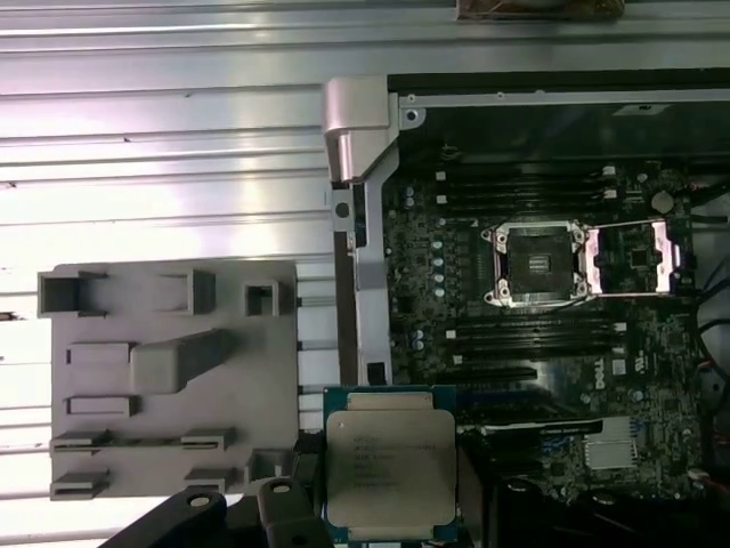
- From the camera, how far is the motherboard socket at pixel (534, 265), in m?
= 0.400
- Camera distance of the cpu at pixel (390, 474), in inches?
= 5.6
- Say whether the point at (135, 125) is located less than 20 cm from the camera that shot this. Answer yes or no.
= No.
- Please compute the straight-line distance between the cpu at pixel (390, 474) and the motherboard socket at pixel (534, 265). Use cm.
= 30.2
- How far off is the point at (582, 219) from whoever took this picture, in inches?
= 15.9
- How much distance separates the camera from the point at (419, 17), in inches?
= 16.7
